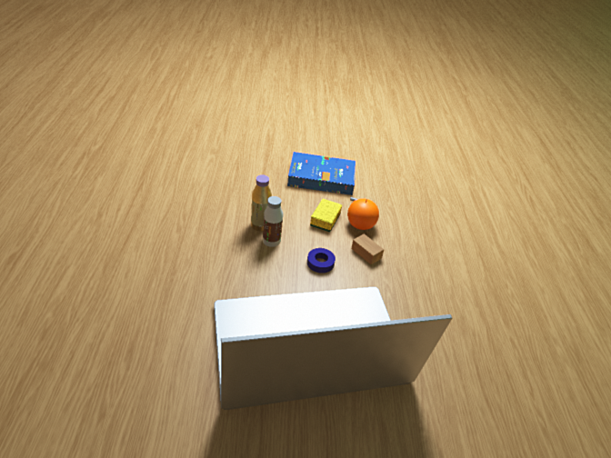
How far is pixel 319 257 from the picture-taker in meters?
1.189

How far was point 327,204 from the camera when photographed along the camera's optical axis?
1303 mm

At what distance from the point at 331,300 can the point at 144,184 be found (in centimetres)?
60.5

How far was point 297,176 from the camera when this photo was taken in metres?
1.378

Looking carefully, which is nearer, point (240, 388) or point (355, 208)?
point (240, 388)

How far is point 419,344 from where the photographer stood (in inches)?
32.72

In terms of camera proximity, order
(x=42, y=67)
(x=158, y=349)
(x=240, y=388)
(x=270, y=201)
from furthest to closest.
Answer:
1. (x=42, y=67)
2. (x=270, y=201)
3. (x=158, y=349)
4. (x=240, y=388)

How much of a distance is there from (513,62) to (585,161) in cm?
89.0

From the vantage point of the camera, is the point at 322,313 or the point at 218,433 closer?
the point at 218,433

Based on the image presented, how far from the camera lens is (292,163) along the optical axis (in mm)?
1426

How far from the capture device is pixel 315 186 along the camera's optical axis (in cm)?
139.1

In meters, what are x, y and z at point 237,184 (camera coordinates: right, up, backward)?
(-0.183, 0.120, -1.380)

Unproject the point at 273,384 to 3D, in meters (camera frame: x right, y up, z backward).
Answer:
(-0.053, -0.259, -0.839)

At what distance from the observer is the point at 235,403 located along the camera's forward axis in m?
0.866

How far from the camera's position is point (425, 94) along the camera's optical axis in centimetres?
197.4

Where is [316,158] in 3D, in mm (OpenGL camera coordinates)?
(34, 205, -1458)

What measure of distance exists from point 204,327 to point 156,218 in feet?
1.177

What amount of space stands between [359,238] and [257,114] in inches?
27.42

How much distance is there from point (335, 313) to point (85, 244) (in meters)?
0.575

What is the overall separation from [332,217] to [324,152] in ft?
1.188

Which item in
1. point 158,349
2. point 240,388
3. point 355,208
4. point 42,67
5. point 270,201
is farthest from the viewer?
point 42,67

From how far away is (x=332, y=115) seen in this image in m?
1.744

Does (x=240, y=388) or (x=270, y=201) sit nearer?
(x=240, y=388)
